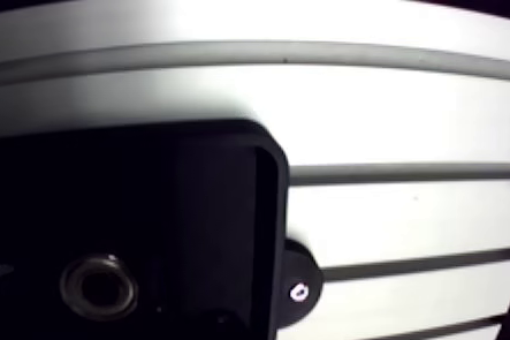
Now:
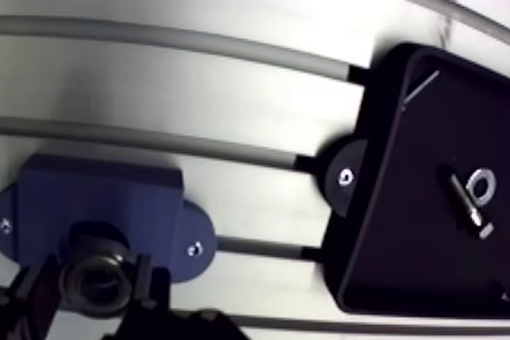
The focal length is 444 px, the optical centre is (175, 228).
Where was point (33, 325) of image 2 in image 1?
moved
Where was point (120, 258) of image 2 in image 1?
moved
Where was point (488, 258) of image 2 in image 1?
out of view
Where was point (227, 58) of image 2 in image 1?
out of view
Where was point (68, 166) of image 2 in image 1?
out of view
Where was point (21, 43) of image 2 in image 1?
out of view
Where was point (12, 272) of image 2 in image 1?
out of view
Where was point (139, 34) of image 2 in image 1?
out of view
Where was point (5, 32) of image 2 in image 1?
out of view
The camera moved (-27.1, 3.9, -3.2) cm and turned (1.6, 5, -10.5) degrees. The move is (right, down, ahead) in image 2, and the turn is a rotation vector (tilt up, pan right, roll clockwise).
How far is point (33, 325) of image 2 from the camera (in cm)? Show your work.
Same point in image 1: it moved, so can't triangulate
Depth by eye ~ 14.2 cm
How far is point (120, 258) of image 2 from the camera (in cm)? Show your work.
Same point in image 1: it moved, so can't triangulate
Depth by eye ~ 17.5 cm
